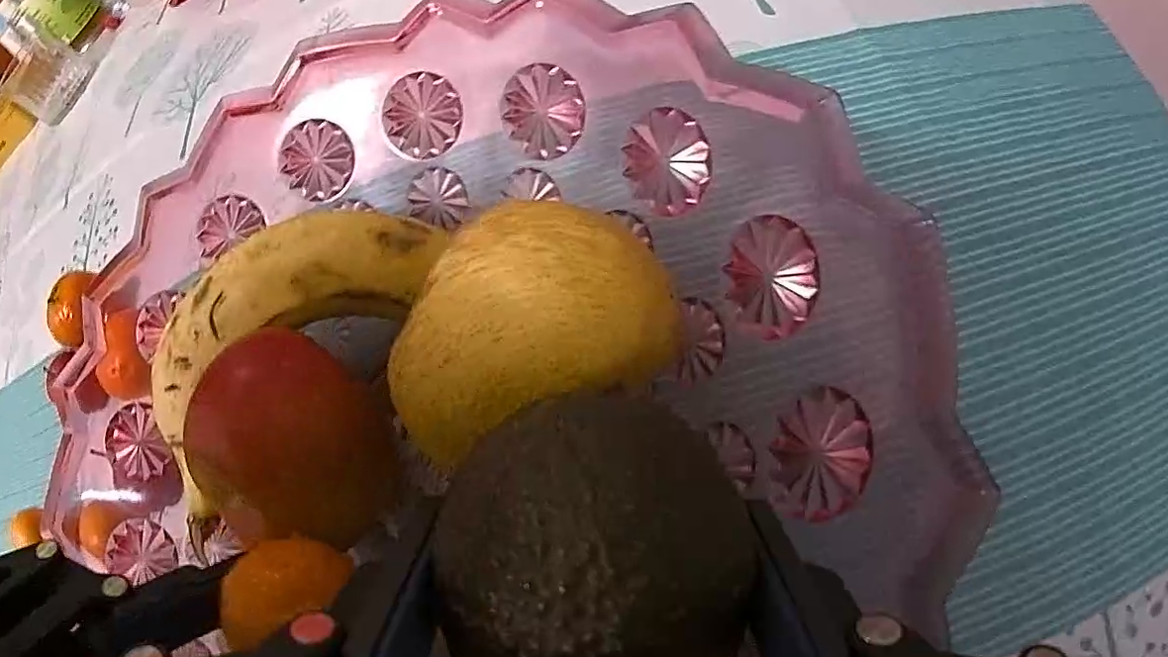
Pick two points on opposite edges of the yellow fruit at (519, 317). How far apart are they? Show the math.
Physical size: about 6.2 cm
Edges: (388, 376), (654, 257)
Size in the image = sqrt((654 - 388)^2 + (376 - 257)^2) = 291 px
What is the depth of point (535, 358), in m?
0.112
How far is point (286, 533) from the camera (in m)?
0.143
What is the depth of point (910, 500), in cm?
9.9
